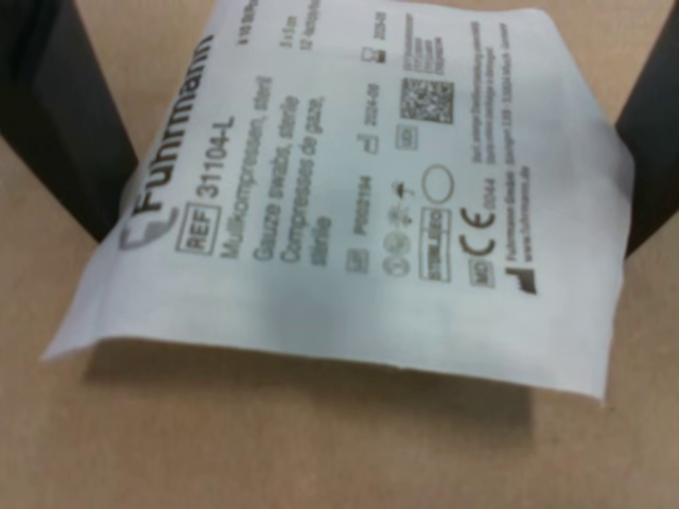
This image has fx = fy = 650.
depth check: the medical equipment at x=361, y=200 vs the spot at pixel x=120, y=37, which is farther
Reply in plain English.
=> The spot at pixel x=120, y=37 is the more distant one.
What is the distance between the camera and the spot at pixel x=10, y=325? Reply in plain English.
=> It's roughly 10.4 cm from the lens.
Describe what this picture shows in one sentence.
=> A white Fuhrmann packet of sterile gauze swabs is between two dark gripper fingers above a plain tan surface.
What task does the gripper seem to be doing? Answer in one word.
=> Grasping
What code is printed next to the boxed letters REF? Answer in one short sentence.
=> The code next to REF is 31104-L.
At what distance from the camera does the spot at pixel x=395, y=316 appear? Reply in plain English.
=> Looks like 8.7 cm.
